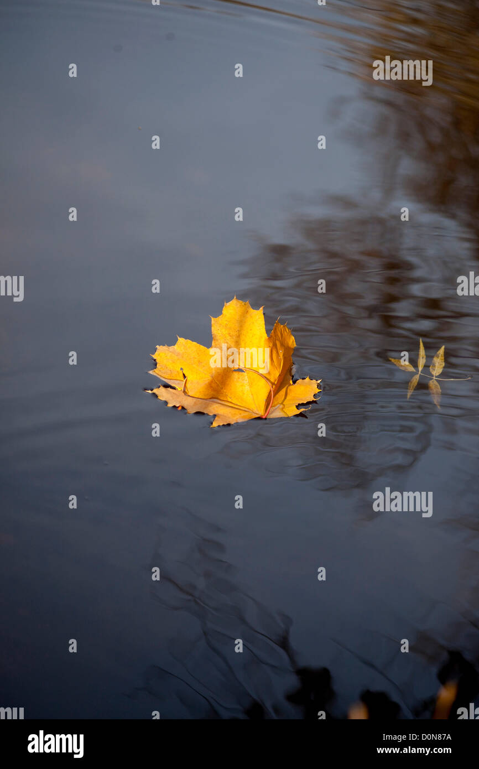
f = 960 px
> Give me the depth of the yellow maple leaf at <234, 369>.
83.8cm
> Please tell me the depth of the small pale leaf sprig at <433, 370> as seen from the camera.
91.5cm
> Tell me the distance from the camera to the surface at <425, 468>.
81.9cm
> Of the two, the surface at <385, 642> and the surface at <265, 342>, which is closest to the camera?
The surface at <385, 642>
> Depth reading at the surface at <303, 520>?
78.2cm
